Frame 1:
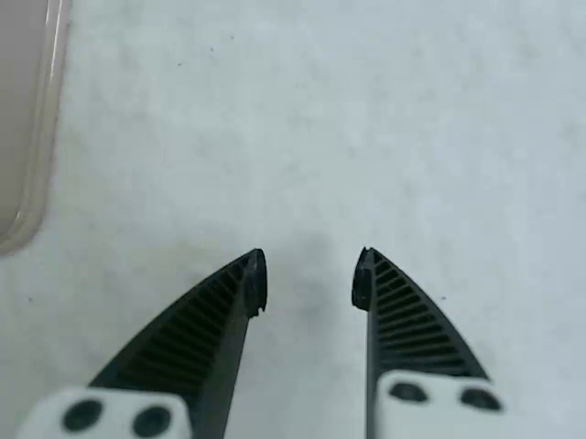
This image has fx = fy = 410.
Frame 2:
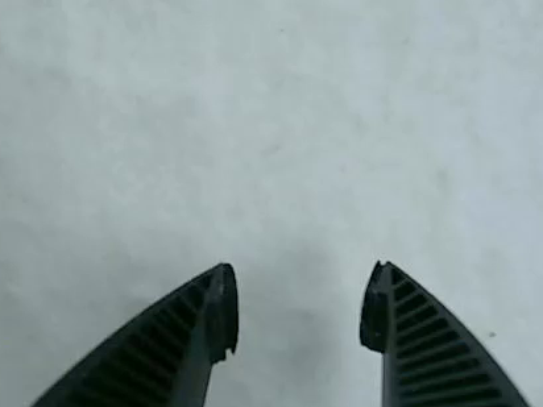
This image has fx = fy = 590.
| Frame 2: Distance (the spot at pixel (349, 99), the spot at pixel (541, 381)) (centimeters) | 12.7 |
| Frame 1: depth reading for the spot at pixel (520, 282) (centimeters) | 22.6 |
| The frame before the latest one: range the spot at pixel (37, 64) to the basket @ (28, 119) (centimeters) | 2.5 |
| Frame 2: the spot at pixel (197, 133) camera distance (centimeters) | 21.5 |
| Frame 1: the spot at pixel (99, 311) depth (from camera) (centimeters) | 19.8 |
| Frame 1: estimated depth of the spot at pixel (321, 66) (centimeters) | 22.2 |
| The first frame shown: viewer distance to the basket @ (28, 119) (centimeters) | 18.3 |
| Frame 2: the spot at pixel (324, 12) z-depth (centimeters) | 22.4 |
